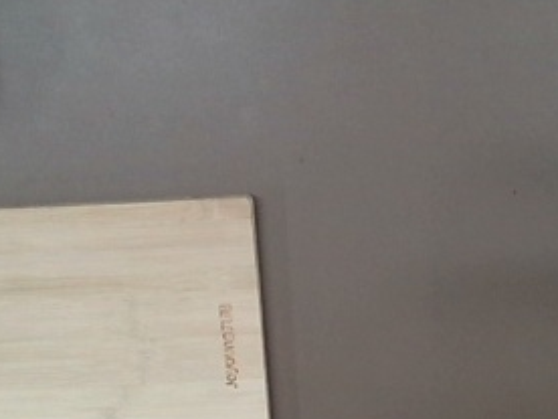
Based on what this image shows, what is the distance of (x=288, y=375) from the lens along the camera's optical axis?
2.102 feet

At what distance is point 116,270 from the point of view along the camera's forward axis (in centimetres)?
62.7

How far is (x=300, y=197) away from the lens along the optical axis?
0.615 meters

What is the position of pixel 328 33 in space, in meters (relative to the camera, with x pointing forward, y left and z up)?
(0.592, -0.038, 0.132)

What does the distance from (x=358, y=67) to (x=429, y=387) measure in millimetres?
263

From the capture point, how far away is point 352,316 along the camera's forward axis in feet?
2.057

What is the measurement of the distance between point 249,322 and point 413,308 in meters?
0.131

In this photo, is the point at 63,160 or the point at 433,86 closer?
the point at 433,86

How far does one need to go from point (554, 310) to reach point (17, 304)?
0.429 m

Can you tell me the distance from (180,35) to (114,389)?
0.940ft

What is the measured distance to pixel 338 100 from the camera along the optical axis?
1.967 feet

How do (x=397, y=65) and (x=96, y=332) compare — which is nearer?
(x=397, y=65)

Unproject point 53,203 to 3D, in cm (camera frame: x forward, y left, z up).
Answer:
(63.6, 17.6, 0.4)

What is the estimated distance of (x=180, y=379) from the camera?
2.092 ft

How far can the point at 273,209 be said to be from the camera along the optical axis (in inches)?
24.36

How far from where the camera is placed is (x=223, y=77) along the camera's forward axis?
60.6cm

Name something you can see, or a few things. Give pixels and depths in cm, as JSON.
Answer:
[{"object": "board", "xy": [81, 345], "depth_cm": 64.1}]
